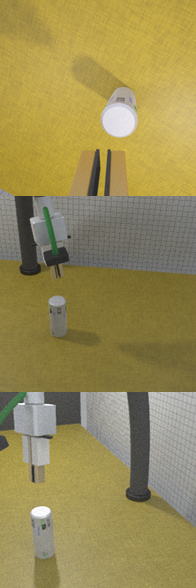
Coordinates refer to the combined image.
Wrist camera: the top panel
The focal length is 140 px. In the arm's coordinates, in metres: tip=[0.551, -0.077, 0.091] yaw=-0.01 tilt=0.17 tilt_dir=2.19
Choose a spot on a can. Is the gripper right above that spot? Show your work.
Can: pixel (120, 113)
Going straight down, the gripper lands at: (115, 118)
Gap right in the picture ~ 0.007 m
Gap up in the picture ~ 0.007 m
Picture right, in the arm's axes = (cos(yaw), sin(yaw)) = (cos(-0.01), sin(-0.01)) = (1.000, -0.010)
Picture up, in the arm's axes = (-sin(yaw), cos(yaw)) = (0.010, 1.000)
Move = gap right * picture right + gap up * picture up = 0.007 * (1.000, -0.010) + 0.007 * (0.010, 1.000) = (0.007, 0.007) m
New position = tip + move = (0.551, -0.077) + (0.007, 0.007) = (0.558, -0.070) m
Length of the move = sqrt(0.007**2 + 0.007**2) = 0.010 m
Lined up (within 0.02 m)? 0.010 < 0.02, so yes
